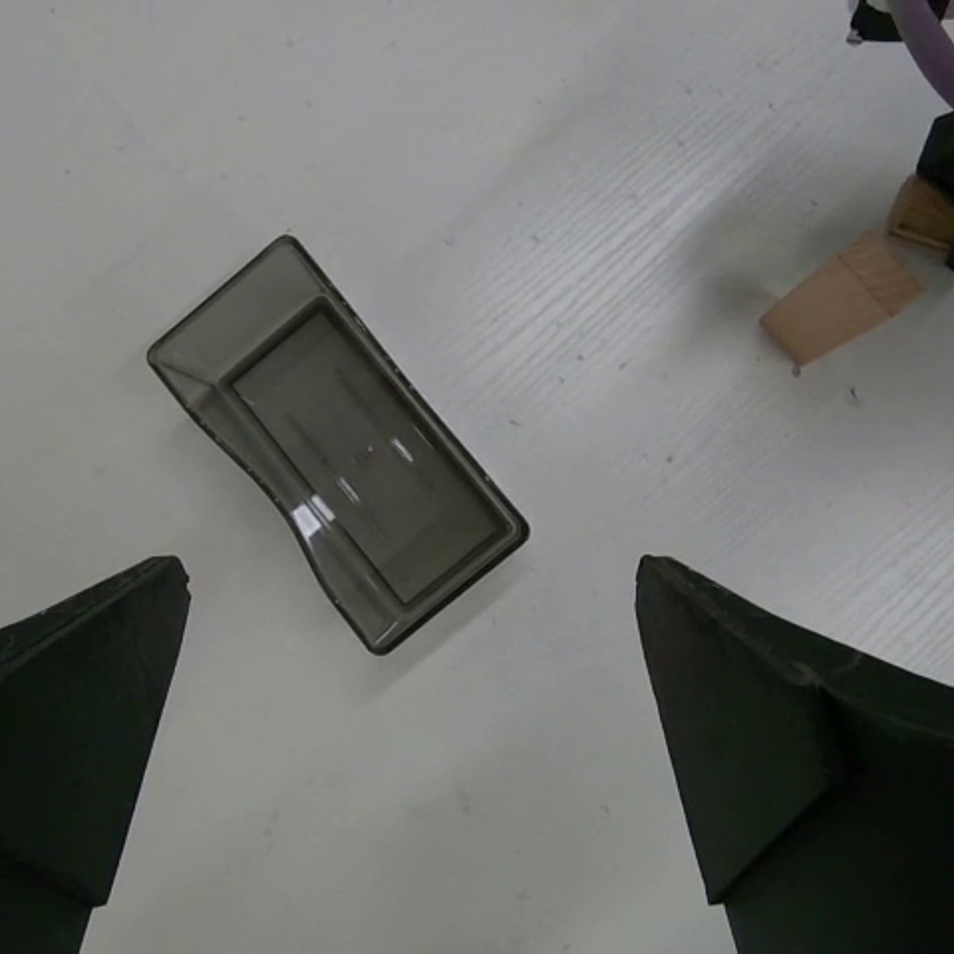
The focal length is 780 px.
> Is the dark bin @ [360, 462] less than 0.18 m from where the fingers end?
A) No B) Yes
A
